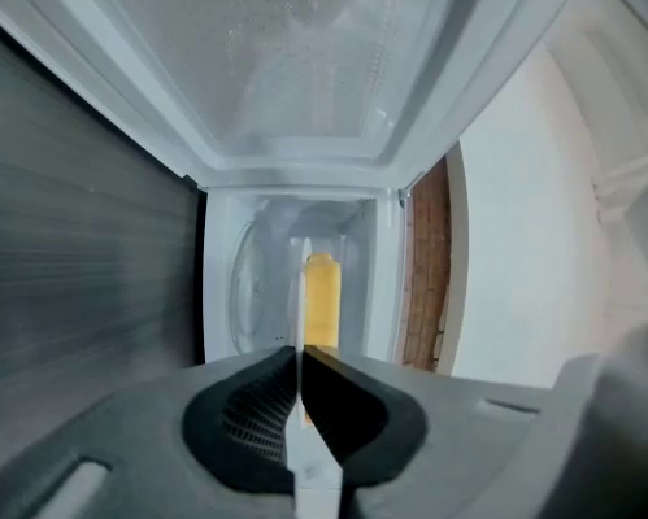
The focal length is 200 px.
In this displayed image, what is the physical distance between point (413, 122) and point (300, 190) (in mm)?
135

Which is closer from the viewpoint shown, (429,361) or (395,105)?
(395,105)

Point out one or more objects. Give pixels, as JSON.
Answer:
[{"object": "yellow food", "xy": [320, 300]}]

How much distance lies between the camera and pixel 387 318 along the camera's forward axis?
229 mm

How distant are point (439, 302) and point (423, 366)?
27.8 cm

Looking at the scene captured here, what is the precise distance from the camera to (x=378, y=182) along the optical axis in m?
0.204

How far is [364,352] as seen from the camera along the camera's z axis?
0.776 ft

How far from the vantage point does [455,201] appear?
676 millimetres

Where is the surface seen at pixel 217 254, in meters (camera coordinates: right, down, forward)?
(-0.135, -0.005, 0.227)

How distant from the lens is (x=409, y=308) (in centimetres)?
73.2

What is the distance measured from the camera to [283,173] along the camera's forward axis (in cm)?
19.5

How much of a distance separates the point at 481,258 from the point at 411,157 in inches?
26.16

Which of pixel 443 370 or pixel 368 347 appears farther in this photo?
pixel 443 370

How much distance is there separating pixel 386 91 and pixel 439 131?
0.163ft

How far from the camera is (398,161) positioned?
0.535 ft

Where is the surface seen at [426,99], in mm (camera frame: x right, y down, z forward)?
(64, -95, 92)

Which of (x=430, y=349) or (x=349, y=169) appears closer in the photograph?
(x=349, y=169)

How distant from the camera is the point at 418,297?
28.83 inches
